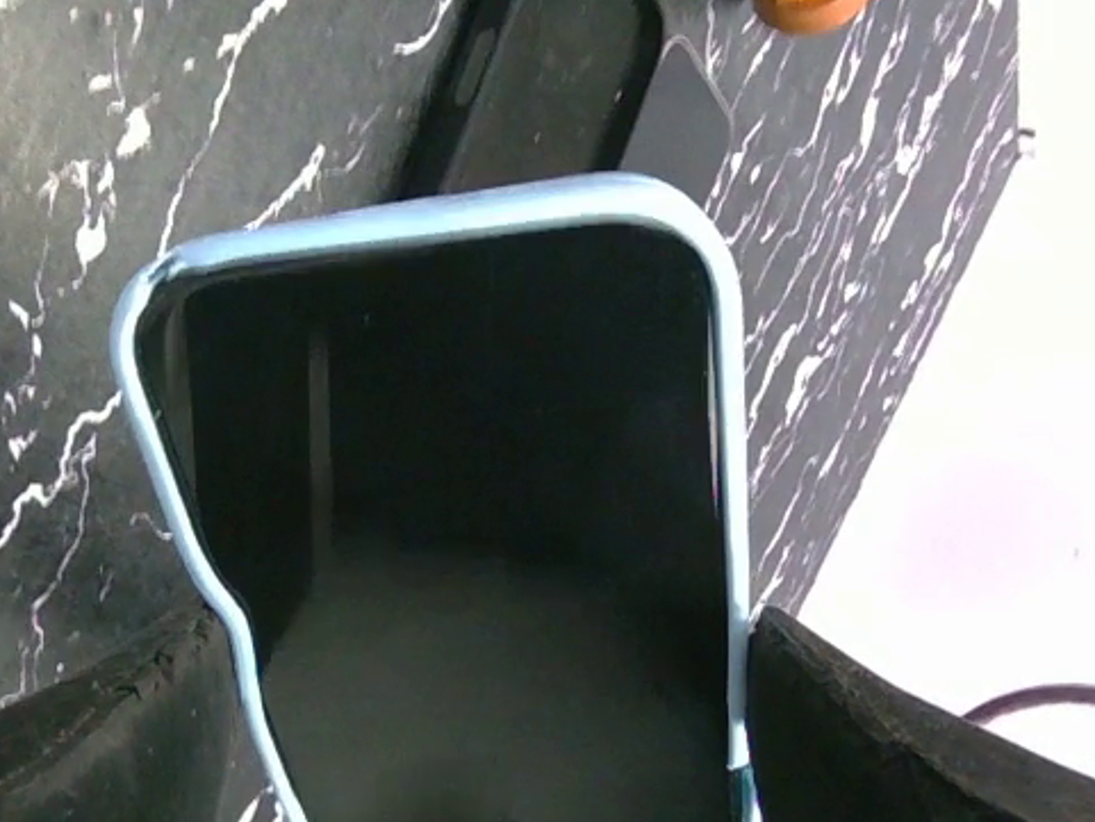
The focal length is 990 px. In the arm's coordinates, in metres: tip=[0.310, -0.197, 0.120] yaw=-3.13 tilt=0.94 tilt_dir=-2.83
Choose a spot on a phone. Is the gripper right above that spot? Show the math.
Phone: pixel (442, 395)
Where the gripper would land: (492, 625)
Offset right in the picture ≈ -0.004 m
Offset up in the picture ≈ 0.039 m
Picture right, in the arm's axes = (cos(yaw), sin(yaw)) = (cos(-3.13), sin(-3.13)) = (-1.000, -0.012)
Picture up, in the arm's axes = (-sin(yaw), cos(yaw)) = (0.012, -1.000)
Move = offset right × picture right + offset up × picture up = -0.004 × (-1.000, -0.012) + 0.039 × (0.012, -1.000) = (0.004, -0.039) m
New position = tip + move = (0.310, -0.197) + (0.004, -0.039) = (0.314, -0.236) m
Distance to move = √(0.004² + (-0.039)²) = 0.039 m
Lined up (within 0.02 m)? 0.039 ≥ 0.02, so no
